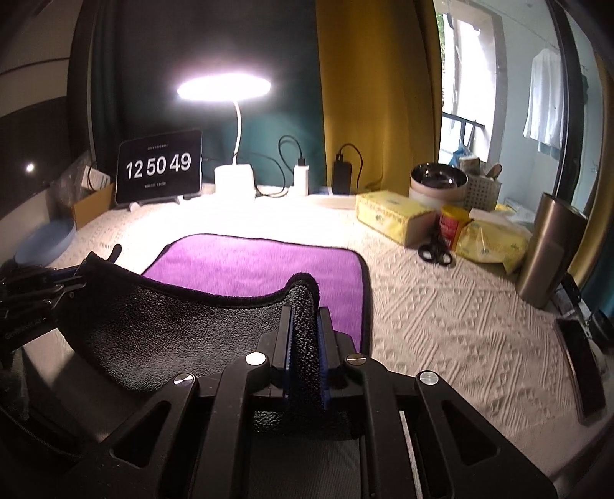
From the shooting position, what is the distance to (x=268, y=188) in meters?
0.57

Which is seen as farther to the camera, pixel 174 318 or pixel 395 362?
pixel 395 362

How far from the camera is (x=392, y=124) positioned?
0.42 metres

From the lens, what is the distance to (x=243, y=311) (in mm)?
141

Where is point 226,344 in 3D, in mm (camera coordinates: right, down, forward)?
(-43, 52, 119)

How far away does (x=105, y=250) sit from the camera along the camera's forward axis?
324mm

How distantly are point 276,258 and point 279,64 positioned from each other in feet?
1.38

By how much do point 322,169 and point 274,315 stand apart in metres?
0.48

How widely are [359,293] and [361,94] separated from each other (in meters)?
0.42

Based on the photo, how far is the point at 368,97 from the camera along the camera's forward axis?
412 millimetres

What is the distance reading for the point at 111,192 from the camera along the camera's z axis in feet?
1.55

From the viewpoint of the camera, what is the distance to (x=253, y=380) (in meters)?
0.07

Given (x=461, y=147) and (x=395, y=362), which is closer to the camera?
(x=395, y=362)

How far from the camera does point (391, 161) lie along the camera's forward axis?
0.47 meters

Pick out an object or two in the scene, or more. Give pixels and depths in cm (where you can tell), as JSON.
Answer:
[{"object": "yellow tissue box", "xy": [392, 219], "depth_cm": 36.1}, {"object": "towel", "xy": [253, 265], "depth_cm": 30.8}, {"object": "steel bowl", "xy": [438, 180], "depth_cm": 40.8}, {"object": "metal tumbler", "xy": [545, 253]}]

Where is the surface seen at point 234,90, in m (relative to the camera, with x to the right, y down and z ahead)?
(-0.120, -0.277, 0.328)

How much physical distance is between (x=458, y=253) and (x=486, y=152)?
6.803ft
